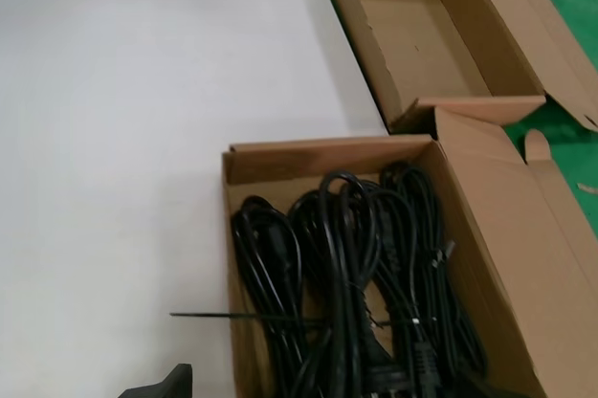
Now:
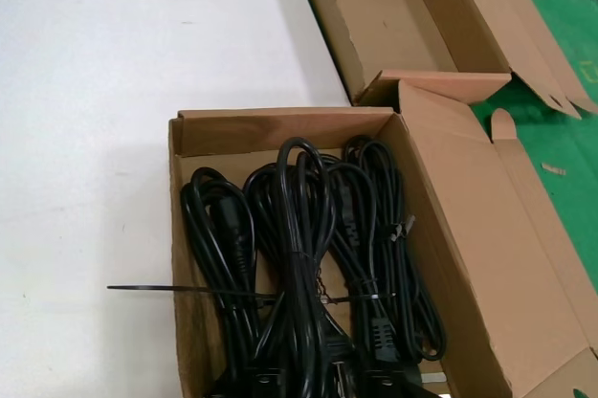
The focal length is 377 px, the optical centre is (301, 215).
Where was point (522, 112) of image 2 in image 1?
[556, 131]
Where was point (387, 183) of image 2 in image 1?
[426, 208]
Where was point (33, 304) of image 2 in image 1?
[99, 328]
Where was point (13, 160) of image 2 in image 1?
[78, 191]
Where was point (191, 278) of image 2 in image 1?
[242, 303]
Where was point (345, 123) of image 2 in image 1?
[384, 151]
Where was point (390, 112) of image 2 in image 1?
[429, 139]
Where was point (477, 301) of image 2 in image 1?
[519, 327]
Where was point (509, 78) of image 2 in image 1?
[543, 101]
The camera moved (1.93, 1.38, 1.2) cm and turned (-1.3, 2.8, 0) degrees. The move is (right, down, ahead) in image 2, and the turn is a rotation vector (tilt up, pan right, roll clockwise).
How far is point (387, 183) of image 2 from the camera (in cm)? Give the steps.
In image 1: (426, 208)
Lens distortion: small
With the camera's turn undone = (426, 208) rotated by (1.3, -2.8, 0) degrees = (406, 200)
Shift in x = 406 - 387 = 19 px
Pixels from centre = 406 - 301 = 105 px
Depth = (focal length × move right - pixels from centre × move ahead) / shift = (377 × 1.93 - 105 × 1.2) / 19 = (727.61 - 126) / 19 = 601.61 / 19 = 31.7 cm
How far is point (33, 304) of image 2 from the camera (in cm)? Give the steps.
In image 1: (99, 328)
Lens distortion: small
With the camera's turn undone = (99, 328) rotated by (1.3, -2.8, 0) degrees = (76, 322)
Shift in x = 76 - 33 = 43 px
Pixels from centre = 76 - 301 = -225 px
Depth = (focal length × move right - pixels from centre × move ahead) / shift = (377 × 1.93 - (-225) × 1.2) / 43 = (727.61 - (-270)) / 43 = 997.61 / 43 = 23.2 cm
